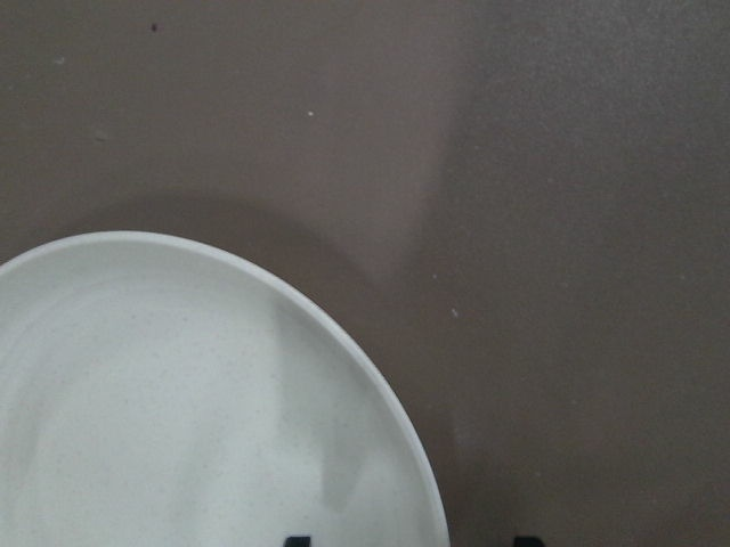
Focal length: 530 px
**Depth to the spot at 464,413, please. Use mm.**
Around 169 mm.

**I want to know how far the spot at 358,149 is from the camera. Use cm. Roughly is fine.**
Around 17 cm.

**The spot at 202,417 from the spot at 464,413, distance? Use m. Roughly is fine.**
Around 0.09 m.

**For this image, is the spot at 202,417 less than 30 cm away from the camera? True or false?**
True.

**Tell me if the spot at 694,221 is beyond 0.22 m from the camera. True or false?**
False.

